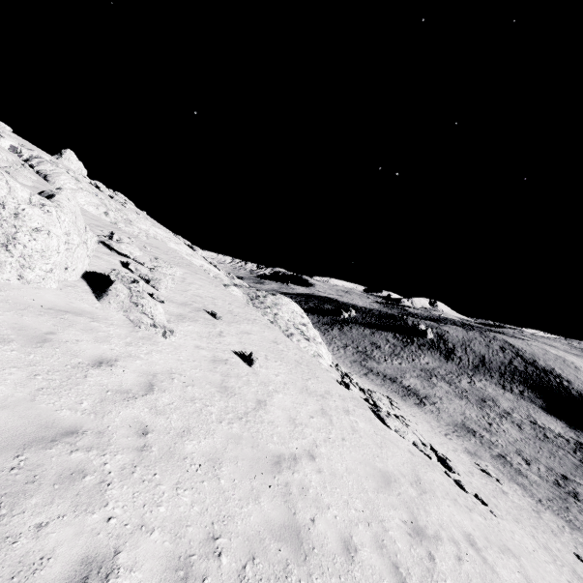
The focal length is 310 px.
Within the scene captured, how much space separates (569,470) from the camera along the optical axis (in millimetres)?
33491

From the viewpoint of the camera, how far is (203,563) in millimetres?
3961

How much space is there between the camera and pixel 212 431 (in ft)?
21.3

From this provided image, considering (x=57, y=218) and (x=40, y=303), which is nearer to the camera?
(x=40, y=303)

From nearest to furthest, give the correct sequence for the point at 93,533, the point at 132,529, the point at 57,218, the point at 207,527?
1. the point at 93,533
2. the point at 132,529
3. the point at 207,527
4. the point at 57,218

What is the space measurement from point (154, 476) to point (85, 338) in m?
3.88

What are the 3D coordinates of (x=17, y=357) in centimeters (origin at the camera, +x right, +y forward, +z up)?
(-483, 550, -118)

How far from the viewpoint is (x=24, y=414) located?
4595 mm

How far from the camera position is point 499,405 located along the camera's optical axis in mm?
52382

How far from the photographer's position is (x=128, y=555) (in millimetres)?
3603

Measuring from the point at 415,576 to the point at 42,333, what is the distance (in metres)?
8.82

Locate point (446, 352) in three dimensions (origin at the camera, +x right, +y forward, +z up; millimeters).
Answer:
(37612, 74246, -14978)

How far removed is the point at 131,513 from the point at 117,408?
6.91 feet

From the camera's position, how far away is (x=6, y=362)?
5267 mm

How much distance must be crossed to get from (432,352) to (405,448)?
66.9 m

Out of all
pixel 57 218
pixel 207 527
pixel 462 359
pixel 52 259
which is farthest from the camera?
pixel 462 359

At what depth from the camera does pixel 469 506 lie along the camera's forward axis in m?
11.8

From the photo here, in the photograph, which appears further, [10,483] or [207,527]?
[207,527]

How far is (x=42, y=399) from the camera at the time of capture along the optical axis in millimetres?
4997

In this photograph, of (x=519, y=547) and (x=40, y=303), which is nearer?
(x=40, y=303)

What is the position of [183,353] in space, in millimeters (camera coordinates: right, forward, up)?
(-3186, 9127, -1852)

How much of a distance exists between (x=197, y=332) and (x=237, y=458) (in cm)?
594

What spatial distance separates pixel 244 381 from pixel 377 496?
15.7 ft
